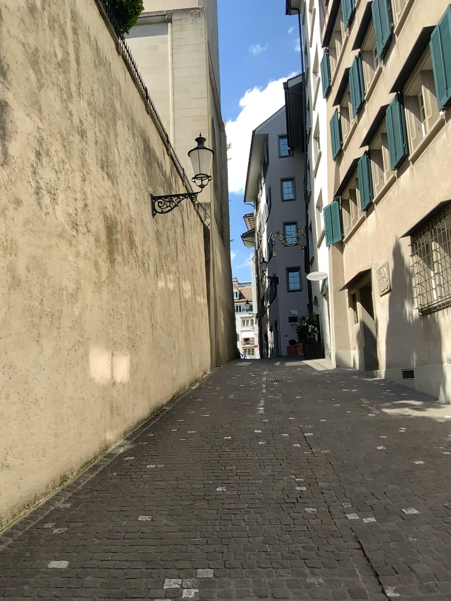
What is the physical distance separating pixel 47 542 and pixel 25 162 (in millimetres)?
2990

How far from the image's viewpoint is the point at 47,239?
459cm

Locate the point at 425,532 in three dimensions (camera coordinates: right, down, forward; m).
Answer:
(1.33, 1.57, 3.36)

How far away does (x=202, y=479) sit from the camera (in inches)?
183

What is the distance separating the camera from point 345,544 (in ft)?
10.8

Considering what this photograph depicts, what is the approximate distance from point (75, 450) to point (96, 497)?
0.74 m

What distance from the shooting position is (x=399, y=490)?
4168mm

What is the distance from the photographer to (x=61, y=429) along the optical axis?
14.9 ft

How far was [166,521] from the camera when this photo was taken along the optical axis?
3705 millimetres

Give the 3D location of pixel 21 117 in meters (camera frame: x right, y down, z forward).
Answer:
(-1.73, -1.53, 4.24)

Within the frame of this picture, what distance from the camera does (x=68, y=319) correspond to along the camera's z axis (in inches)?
192

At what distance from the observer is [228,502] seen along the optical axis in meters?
4.07

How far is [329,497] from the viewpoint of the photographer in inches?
162

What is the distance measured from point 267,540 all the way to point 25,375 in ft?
7.33

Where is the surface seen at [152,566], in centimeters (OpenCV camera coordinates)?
(-44, 161, 302)
